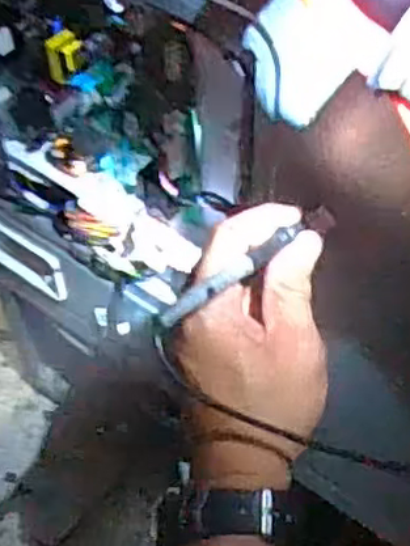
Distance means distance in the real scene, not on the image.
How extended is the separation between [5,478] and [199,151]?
529mm

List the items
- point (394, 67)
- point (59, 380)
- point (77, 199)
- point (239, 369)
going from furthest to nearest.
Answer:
point (59, 380)
point (77, 199)
point (239, 369)
point (394, 67)

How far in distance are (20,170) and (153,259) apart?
0.14m

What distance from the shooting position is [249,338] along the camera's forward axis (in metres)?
0.38

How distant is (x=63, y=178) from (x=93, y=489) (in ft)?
1.24

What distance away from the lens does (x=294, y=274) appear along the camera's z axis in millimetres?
407

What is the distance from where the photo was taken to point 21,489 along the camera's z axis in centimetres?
89.0

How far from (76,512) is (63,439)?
100mm

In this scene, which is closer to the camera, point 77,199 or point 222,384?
point 222,384

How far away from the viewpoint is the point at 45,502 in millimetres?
868

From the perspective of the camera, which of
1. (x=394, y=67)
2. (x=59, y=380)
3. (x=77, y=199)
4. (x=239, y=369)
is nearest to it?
(x=394, y=67)

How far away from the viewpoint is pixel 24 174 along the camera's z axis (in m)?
0.64

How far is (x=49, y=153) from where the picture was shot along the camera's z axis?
0.62m

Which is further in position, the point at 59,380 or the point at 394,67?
the point at 59,380

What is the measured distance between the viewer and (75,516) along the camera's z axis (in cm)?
84.2

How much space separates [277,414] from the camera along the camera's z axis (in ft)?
1.23

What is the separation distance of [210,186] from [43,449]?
1.628ft

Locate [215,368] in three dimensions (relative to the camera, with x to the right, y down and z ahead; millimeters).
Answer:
(5, 44, 377)

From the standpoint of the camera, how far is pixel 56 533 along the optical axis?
83.9 centimetres

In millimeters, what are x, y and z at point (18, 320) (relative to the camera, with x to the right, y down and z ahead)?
(-223, 57, 985)

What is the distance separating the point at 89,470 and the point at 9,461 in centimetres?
11.1

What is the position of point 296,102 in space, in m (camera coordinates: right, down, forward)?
(0.043, -0.079, 0.402)
